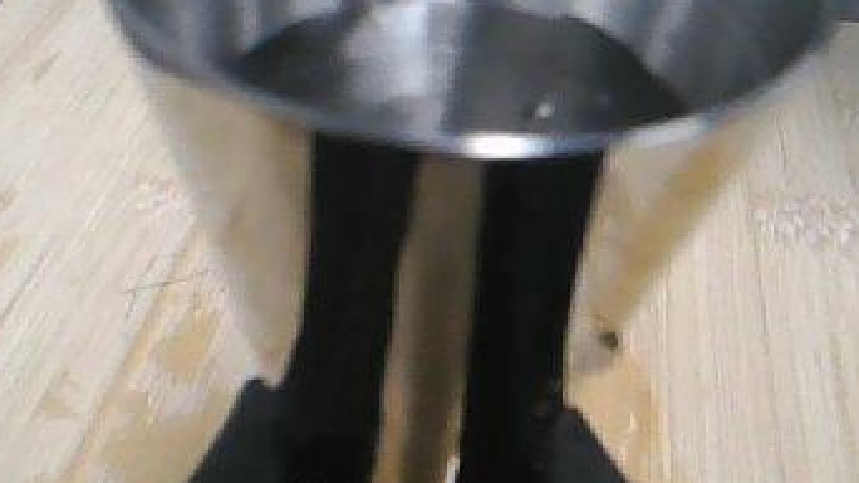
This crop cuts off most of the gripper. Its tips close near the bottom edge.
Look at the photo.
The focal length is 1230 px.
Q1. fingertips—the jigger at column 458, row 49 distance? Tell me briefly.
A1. roughly 4.1 cm

